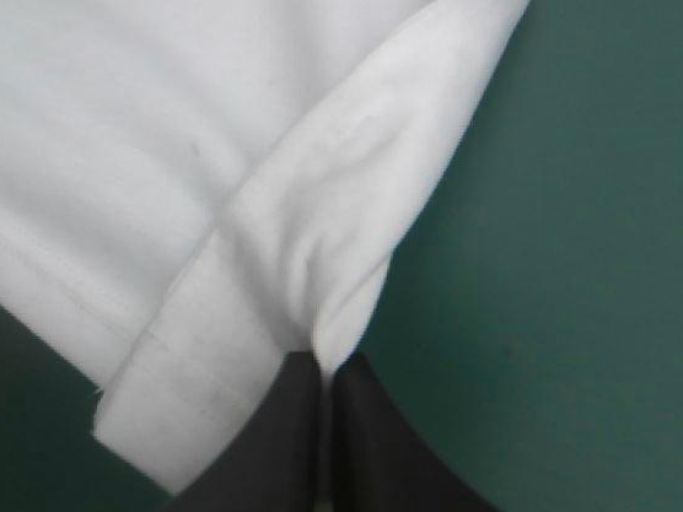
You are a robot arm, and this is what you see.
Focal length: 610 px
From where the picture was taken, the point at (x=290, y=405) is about 10 cm away.
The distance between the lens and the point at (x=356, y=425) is 9 cm.
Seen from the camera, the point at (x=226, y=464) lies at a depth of 8 cm.
